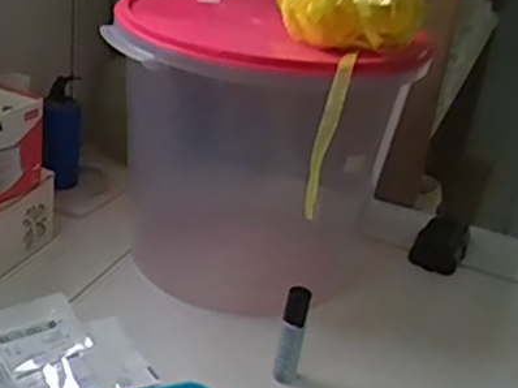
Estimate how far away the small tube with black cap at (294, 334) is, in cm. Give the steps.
Endpoints: (301, 286), (282, 383)
Physical span ≈ 8.1 cm
Span in pixels = sqrt((301 - 282)^2 + (383 - 286)^2) = 99 px
Focal length ≈ 770 px
Depth = focal length * physical span / span in pixels = 770 * 8.1 / 99 = 63.0 cm
